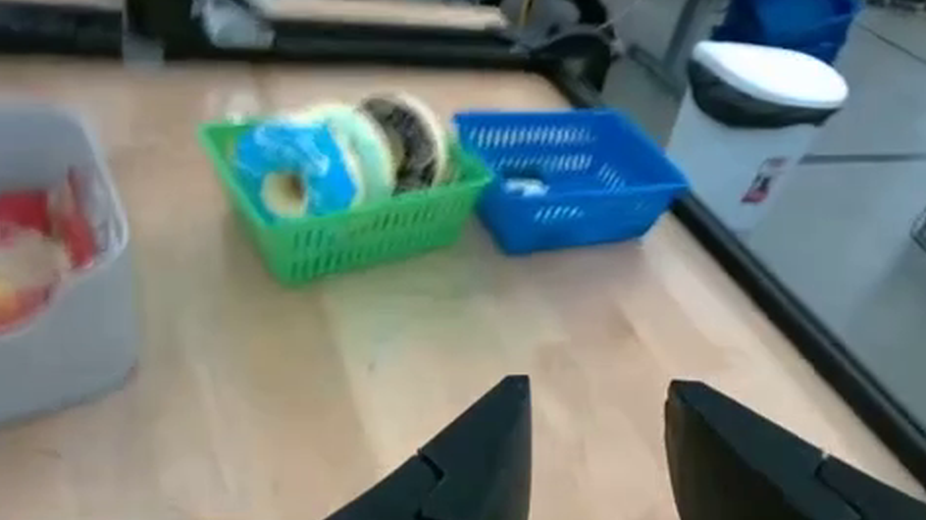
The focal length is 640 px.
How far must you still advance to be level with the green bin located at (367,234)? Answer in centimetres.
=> 27 cm.
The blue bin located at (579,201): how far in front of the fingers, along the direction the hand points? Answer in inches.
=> 13 in.
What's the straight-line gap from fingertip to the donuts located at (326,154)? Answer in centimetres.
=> 29 cm.
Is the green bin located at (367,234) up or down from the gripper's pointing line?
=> Down.
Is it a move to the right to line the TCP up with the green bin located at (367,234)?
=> No.
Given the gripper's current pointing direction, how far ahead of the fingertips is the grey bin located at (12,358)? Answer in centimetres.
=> 13 cm.
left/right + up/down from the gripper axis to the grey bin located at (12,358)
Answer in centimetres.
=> 22 cm to the left, 6 cm down.
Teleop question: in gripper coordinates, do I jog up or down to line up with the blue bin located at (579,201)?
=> Down.
